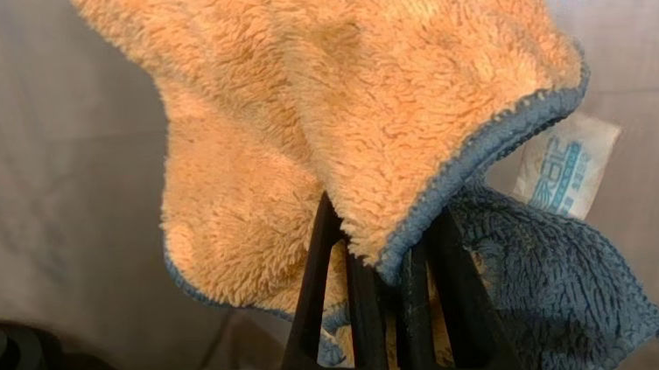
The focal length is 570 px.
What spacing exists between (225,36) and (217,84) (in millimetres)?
11

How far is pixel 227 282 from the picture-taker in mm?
136

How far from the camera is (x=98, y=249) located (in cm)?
50.1

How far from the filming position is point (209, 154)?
142mm

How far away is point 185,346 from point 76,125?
22.6 cm

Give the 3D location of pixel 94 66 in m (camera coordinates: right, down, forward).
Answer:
(-0.182, -0.091, 0.443)

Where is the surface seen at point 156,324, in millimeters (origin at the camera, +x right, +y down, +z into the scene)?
(-163, 132, 527)

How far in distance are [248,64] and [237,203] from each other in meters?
0.034

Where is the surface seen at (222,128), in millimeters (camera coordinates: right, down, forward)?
(-26, -14, 138)

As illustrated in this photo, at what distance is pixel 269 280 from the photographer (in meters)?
0.135

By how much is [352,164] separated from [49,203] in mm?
451

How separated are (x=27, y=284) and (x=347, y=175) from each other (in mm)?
505

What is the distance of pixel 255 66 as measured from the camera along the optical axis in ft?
0.405

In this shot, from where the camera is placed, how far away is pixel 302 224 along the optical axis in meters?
0.131

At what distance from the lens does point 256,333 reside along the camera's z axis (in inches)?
20.72

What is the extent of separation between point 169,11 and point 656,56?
403 millimetres

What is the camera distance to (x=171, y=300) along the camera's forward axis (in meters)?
0.517

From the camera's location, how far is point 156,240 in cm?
49.7
